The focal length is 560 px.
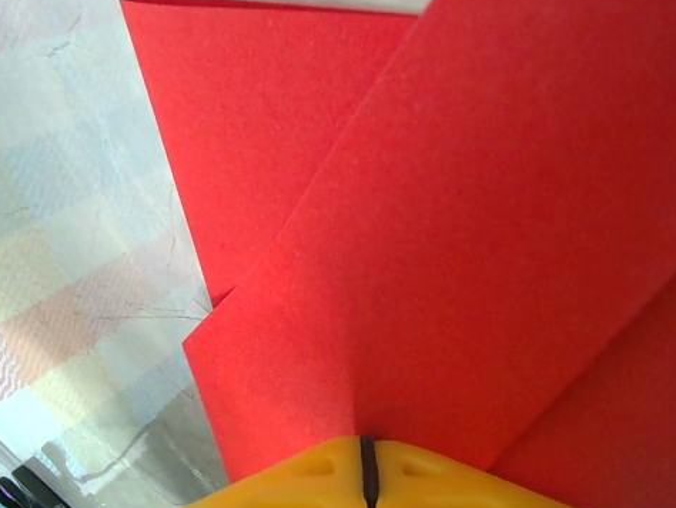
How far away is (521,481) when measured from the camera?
73mm

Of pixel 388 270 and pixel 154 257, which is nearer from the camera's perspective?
pixel 388 270

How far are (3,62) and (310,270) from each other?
79 millimetres

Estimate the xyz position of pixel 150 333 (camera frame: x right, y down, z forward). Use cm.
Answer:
(-4.4, 1.9, 13.3)

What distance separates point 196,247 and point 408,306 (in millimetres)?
43

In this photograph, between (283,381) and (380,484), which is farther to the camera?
(283,381)

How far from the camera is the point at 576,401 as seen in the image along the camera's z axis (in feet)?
0.197

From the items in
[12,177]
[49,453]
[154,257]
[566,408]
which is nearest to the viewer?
[566,408]

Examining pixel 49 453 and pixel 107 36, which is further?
pixel 49 453

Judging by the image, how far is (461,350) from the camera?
68mm

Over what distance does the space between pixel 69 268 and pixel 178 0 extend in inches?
3.87

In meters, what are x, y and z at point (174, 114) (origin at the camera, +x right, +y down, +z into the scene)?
(-0.023, -0.020, 0.081)

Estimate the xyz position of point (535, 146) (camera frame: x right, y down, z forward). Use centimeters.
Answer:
(1.8, -1.0, 4.9)

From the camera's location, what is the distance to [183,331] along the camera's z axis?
0.120 m

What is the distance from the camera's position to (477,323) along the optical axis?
6.4cm

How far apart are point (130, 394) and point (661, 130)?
0.162 metres

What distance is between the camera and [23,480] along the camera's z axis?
0.448m

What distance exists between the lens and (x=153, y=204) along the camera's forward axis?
0.100m

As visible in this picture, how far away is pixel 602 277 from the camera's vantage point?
51 millimetres

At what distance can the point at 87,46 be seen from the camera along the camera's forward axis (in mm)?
88

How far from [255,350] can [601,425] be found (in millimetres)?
57

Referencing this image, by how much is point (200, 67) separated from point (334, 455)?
5.7 cm

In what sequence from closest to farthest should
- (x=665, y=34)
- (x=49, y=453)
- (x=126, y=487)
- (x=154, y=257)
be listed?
(x=665, y=34) → (x=154, y=257) → (x=126, y=487) → (x=49, y=453)
